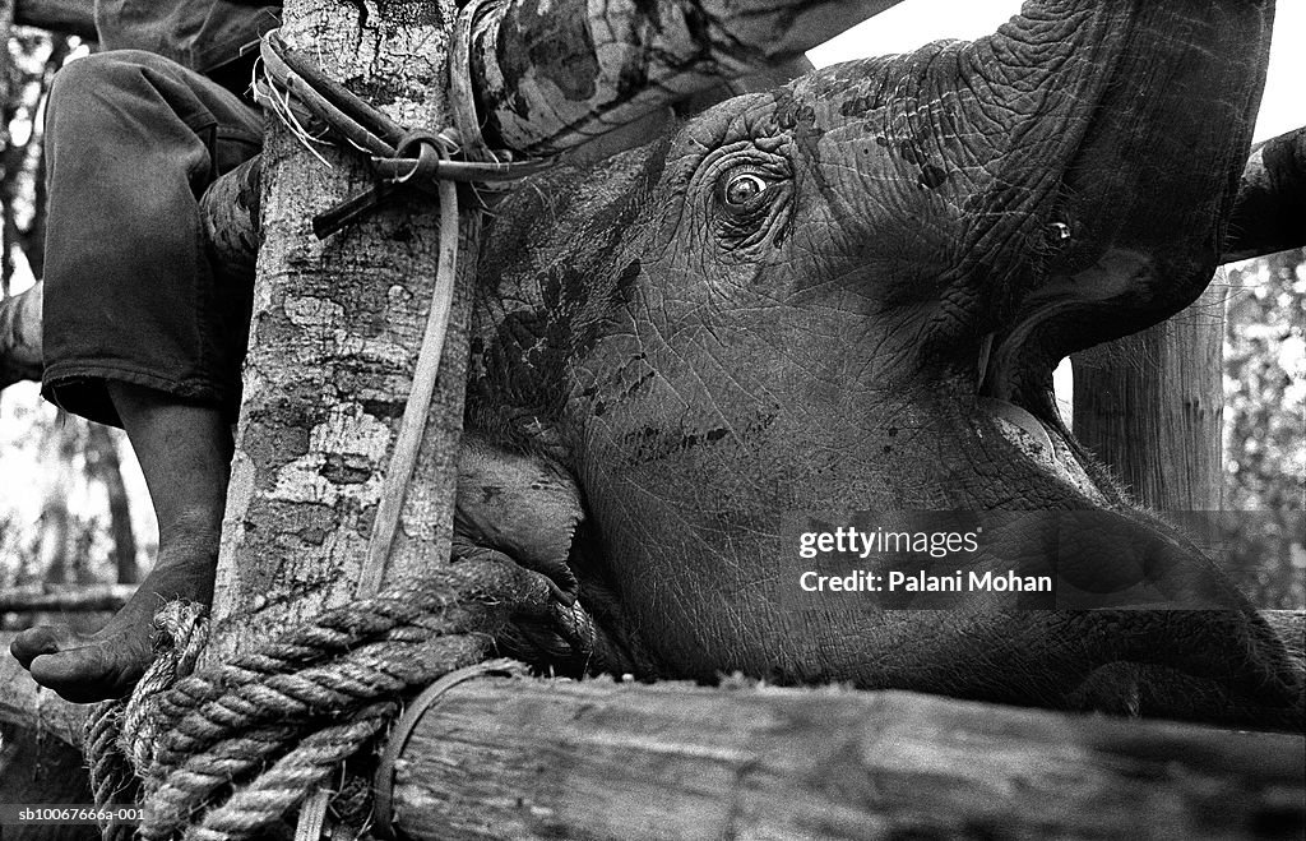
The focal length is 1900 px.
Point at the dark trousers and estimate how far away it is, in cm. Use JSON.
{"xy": [142, 235], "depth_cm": 193.3}
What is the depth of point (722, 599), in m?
1.712
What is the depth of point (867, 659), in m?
1.636
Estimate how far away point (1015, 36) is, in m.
1.584
